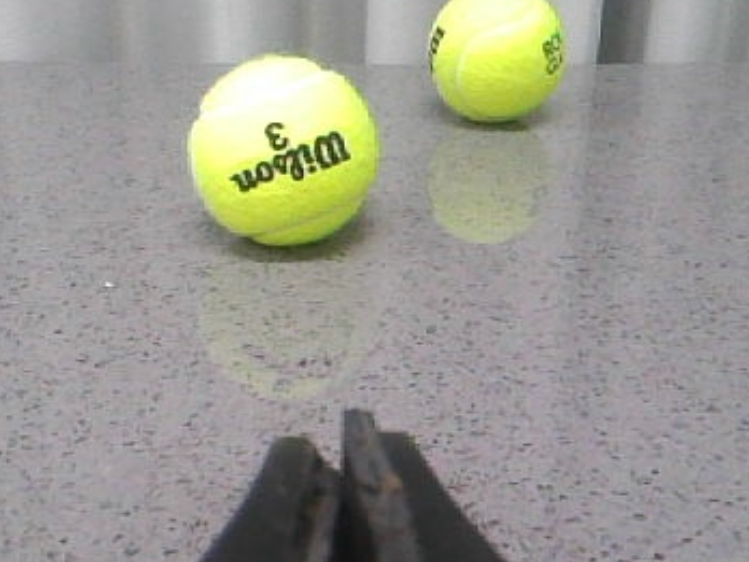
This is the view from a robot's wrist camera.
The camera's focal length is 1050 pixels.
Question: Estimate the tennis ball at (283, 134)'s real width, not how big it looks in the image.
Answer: 6.5 cm

